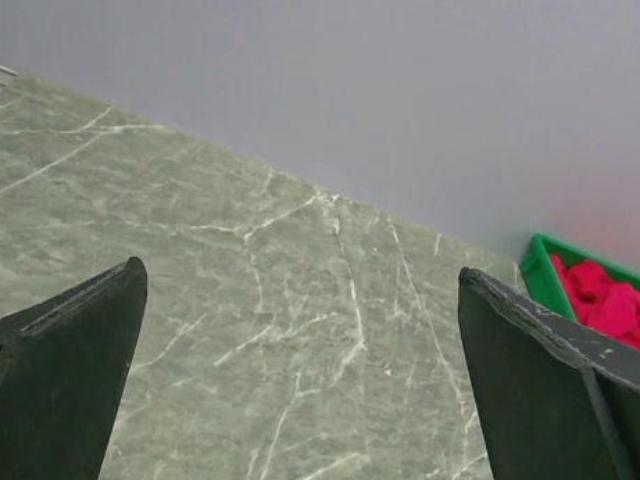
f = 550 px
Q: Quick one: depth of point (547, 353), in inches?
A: 3.6 inches
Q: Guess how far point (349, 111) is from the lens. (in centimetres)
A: 72.1 centimetres
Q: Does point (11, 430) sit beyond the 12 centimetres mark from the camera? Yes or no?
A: No
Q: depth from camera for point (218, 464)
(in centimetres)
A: 44.9 centimetres
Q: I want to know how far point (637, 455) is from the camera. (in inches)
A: 2.6 inches
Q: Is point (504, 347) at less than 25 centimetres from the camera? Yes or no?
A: Yes
